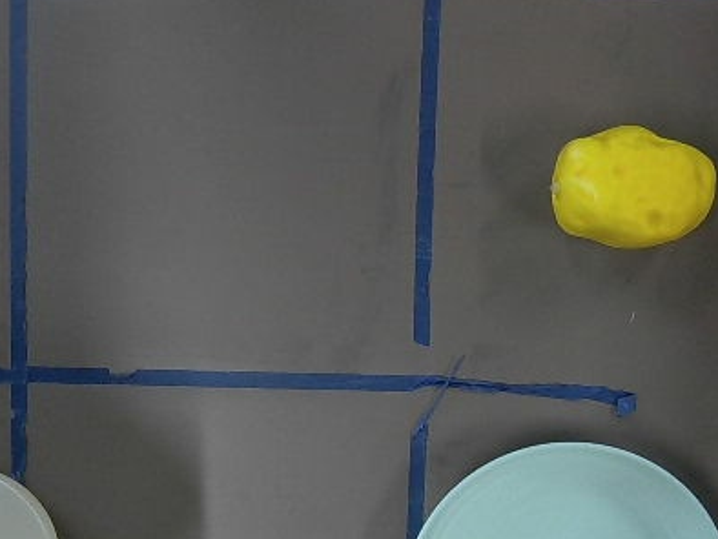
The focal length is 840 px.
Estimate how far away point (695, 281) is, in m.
0.511
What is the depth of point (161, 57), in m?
0.496
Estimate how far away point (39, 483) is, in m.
0.520
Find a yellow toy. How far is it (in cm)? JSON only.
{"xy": [633, 186], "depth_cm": 45.1}
